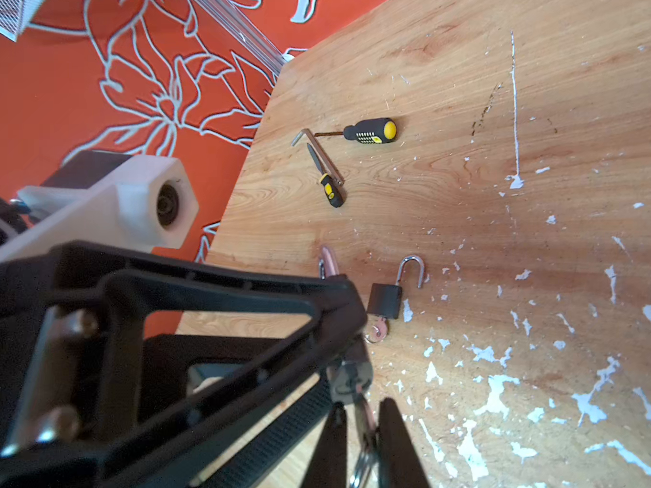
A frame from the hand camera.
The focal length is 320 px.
Operator: Of point (x=558, y=47) and point (x=439, y=119), which has the smaller depth?
Robot: point (x=558, y=47)
